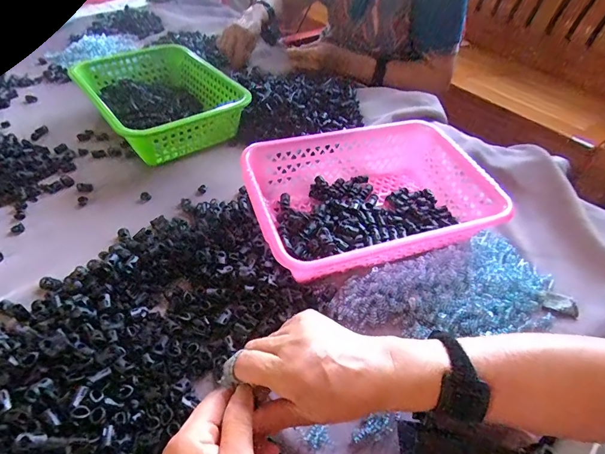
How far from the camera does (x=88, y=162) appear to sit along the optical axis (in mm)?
596

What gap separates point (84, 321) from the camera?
14.26 inches

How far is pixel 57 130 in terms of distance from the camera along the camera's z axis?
26.04 inches

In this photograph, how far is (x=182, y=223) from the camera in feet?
1.637

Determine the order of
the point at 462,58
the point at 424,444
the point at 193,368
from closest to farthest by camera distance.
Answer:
the point at 424,444
the point at 193,368
the point at 462,58

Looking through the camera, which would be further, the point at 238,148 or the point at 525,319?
the point at 238,148

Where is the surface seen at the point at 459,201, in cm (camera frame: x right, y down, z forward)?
(22.8, -3.7, 53.8)

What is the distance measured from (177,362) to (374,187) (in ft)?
1.236

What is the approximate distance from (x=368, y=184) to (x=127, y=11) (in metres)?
0.972

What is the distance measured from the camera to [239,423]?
252 mm

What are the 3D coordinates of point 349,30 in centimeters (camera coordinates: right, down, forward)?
(13.4, -56.0, 105.3)

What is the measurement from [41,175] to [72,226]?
0.127 m

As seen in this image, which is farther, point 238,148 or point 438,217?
point 238,148

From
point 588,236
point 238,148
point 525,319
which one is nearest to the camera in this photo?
point 525,319

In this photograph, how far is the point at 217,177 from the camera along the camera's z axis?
58.6 cm

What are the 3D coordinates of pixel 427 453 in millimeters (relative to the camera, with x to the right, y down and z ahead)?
(104, 189, 307)

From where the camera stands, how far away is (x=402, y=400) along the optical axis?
0.283 metres

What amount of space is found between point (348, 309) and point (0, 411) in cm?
32.1

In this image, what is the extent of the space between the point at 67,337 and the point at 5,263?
0.605ft

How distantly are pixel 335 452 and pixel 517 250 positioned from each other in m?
0.352

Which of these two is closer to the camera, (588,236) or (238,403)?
(238,403)

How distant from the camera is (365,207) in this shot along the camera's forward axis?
1.742 ft

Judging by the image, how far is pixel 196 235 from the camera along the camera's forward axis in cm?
46.0
